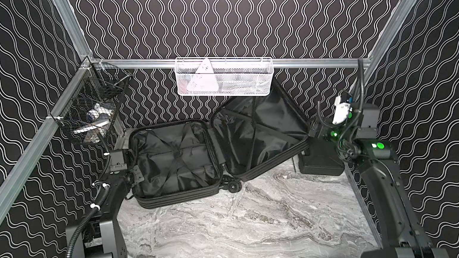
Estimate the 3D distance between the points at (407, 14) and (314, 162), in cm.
62.7
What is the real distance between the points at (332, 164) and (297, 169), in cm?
15.1
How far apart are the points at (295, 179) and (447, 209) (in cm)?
49.8
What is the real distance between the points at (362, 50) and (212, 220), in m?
0.941
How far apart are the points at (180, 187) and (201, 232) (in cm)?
21.5
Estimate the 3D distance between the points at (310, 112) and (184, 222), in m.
0.850
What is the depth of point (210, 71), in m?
0.904
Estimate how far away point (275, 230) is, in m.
0.881
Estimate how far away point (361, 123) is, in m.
0.534
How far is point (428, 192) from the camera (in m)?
0.694
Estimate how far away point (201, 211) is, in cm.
93.0
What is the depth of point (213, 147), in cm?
101.6
